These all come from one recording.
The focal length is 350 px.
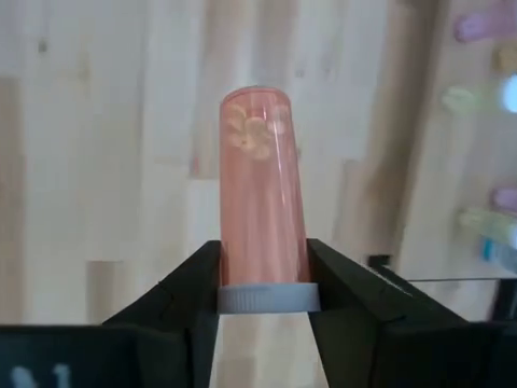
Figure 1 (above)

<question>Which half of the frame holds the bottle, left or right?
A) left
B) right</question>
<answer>B</answer>
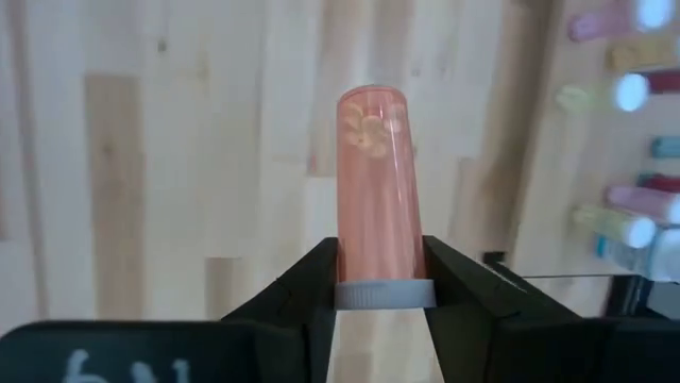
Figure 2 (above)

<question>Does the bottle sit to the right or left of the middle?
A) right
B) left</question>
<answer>A</answer>
